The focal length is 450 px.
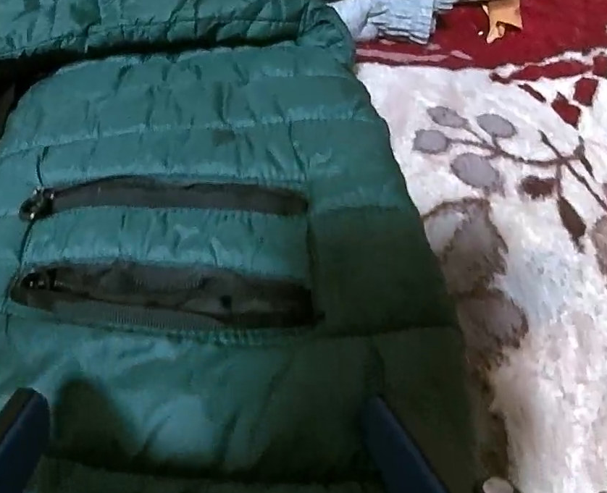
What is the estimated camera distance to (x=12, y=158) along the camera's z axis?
7.02 inches

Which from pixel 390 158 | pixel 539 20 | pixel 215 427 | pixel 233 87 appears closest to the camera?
pixel 215 427

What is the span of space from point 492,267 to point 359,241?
2.60 inches

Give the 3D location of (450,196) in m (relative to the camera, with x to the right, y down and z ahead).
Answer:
(0.069, -0.023, 0.198)

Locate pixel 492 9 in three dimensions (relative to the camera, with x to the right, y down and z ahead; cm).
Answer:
(17.6, -20.4, 32.5)

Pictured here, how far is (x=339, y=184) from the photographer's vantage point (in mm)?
167

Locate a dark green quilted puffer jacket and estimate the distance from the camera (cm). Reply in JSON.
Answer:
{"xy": [152, 228], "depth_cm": 15.2}

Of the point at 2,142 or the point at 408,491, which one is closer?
the point at 408,491

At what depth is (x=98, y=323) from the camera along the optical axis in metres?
0.128

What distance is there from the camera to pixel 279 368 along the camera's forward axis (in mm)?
123

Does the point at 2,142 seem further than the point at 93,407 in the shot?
Yes

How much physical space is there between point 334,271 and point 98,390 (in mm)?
83

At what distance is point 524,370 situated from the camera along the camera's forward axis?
0.153 m

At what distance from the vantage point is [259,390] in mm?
119

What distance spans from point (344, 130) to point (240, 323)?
0.313 ft

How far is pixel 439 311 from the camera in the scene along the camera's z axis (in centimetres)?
13.9

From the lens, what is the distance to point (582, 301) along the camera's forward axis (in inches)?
6.88
